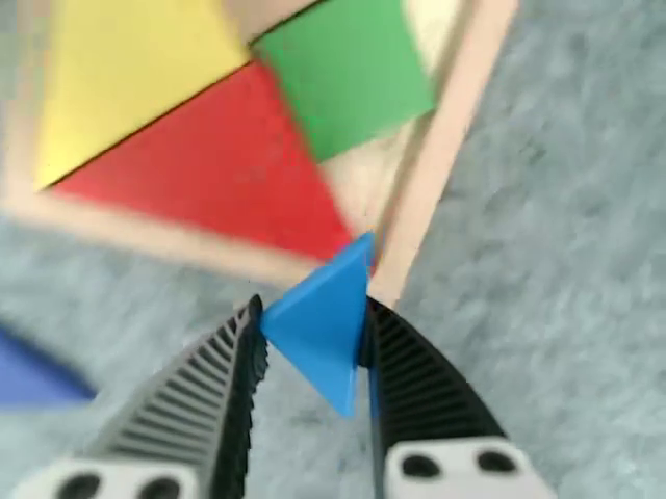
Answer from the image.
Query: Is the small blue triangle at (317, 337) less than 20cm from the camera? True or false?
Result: True
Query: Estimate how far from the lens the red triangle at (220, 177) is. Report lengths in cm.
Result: It's 13.6cm away.
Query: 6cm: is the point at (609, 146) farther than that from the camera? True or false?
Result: True
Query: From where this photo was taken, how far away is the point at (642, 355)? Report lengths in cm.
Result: The depth is 16.5cm.
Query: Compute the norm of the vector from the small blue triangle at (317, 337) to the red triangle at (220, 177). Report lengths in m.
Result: I'd say 0.055m.
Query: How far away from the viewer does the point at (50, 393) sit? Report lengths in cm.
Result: Estimated at 16.3cm.
